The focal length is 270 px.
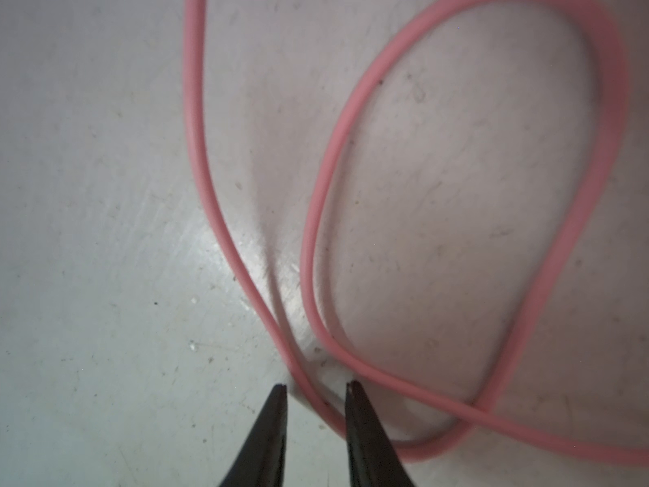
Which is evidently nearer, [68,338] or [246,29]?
[246,29]

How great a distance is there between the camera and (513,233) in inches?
2.99

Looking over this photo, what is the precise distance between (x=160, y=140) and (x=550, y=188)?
0.119 m

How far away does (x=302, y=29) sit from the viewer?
0.251 feet

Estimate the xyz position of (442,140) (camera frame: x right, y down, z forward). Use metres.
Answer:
(0.032, -0.026, 0.075)

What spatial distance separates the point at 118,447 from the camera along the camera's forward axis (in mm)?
132

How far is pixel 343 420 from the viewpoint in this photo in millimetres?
100

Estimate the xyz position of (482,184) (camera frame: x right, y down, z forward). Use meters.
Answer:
(0.043, -0.015, 0.075)

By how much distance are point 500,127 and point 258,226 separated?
0.244 feet

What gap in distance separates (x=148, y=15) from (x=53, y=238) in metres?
0.094

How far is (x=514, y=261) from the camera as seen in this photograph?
77 mm

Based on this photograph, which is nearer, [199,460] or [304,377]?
[304,377]

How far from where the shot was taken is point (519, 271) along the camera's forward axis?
0.255 feet

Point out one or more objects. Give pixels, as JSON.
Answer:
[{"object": "pink cord", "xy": [316, 210]}]

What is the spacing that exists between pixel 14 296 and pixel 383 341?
0.566 ft

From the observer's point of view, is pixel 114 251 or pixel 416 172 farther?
pixel 114 251

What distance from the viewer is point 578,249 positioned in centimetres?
7.4

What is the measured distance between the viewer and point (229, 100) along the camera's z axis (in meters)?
0.085
